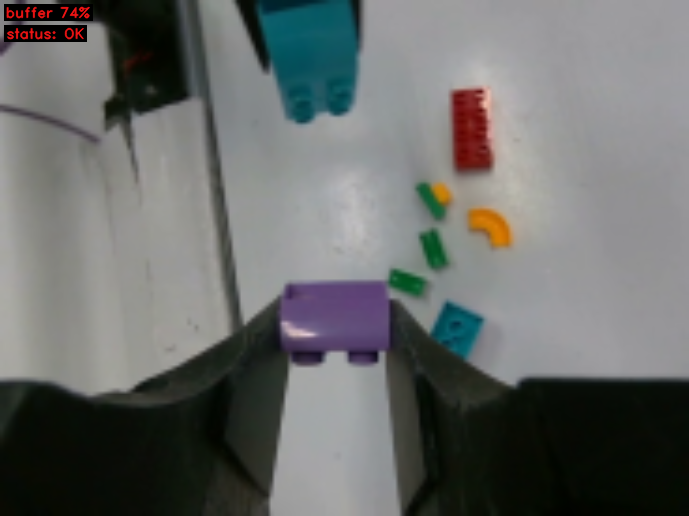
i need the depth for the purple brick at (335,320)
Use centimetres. approximately 11.8 cm
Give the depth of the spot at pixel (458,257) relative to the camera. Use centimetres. approximately 35.7 cm
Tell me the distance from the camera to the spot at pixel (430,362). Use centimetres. approximately 8.9 cm
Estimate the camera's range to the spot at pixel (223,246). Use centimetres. approximately 42.6 cm
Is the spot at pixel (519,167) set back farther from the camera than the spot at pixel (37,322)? no
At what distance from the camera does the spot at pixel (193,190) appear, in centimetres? approximately 43.8 cm
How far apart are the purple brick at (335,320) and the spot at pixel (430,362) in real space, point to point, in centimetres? approximately 3.7 cm
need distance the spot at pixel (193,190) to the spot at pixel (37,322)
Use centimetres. approximately 26.9 cm
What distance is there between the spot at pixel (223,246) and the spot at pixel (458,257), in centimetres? approximately 23.0 cm
